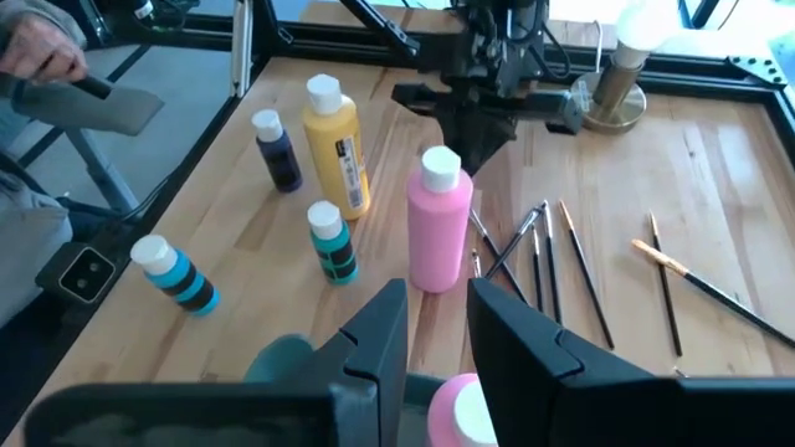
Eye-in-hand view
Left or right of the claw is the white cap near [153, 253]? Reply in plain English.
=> That's left.
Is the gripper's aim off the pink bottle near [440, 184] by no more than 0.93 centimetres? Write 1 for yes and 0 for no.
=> 0
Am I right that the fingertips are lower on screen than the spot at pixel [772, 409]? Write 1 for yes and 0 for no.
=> 0.
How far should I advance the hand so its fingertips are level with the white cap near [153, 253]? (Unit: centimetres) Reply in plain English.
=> Estimated 19.2 centimetres.
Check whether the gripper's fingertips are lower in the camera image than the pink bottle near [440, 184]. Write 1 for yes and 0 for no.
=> 1.
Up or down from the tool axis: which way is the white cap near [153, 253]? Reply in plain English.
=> Shift down.
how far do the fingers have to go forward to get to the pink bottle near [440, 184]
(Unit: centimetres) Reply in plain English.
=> Approximately 17.8 centimetres.
